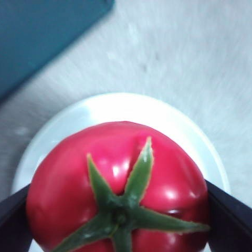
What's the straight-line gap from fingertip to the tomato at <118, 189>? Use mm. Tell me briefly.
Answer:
Looks like 34 mm.
